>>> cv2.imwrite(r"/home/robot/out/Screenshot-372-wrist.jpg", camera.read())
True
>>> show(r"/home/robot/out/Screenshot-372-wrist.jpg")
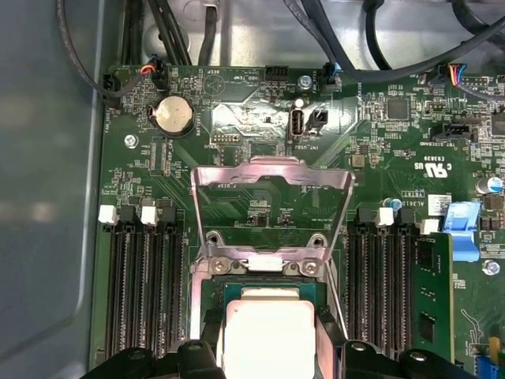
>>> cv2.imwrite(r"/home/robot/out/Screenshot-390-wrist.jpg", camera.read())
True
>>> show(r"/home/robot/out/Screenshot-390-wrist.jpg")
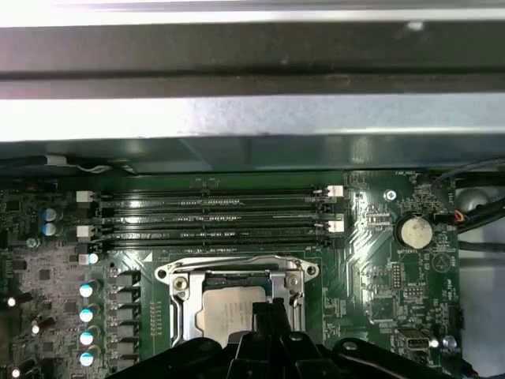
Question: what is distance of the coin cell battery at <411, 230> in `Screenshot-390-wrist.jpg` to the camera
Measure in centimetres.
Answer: 19.4 cm.

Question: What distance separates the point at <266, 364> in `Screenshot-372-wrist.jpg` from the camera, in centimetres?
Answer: 14.4 cm.

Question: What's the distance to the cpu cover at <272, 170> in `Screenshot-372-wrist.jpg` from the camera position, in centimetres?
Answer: 11.4 cm.

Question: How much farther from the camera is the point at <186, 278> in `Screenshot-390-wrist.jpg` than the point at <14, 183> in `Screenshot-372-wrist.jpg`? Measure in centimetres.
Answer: 8.1 cm.

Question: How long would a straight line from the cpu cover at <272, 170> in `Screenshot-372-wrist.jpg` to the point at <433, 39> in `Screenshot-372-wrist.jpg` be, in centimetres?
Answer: 15.5 cm.

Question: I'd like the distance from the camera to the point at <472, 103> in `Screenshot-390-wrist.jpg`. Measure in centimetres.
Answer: 5.0 cm.

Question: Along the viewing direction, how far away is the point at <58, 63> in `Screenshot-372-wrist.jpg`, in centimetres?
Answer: 13.4 cm.

